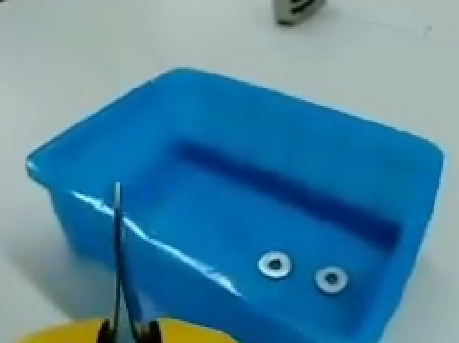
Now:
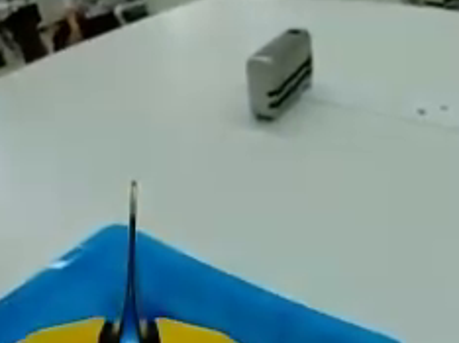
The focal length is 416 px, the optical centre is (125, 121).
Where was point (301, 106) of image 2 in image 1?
[318, 17]
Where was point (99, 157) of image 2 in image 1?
[133, 49]
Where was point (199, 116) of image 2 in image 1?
[224, 21]
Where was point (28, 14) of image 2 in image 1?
out of view
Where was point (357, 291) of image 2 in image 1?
hidden
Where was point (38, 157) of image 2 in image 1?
[72, 51]
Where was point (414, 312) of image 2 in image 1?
hidden
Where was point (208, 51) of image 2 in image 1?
out of view
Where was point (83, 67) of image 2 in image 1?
out of view
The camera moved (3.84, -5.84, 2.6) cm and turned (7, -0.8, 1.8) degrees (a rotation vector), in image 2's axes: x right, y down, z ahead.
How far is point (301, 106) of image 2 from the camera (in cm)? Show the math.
Same point in image 1: (318, 17)
Lens distortion: too large to triangulate
Depth: about 42.6 cm
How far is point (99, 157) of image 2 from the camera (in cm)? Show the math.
Same point in image 1: (133, 49)
Lens distortion: small
With the camera's turn undone = (133, 49) rotated by (-7, 0.8, -1.8) degrees = (137, 100)
Shift in y = 100 - 157 = -57 px
Pixels from centre = 100 - 121 = -21 px
Depth = (focal length * move down - pixels from centre * move ahead) / shift = (416 * (-5.84) - (-21) * 2.6) / (-57) = (-2429.44 - (-54.6)) / (-57) = -2374.84 / (-57) = 41.7 cm
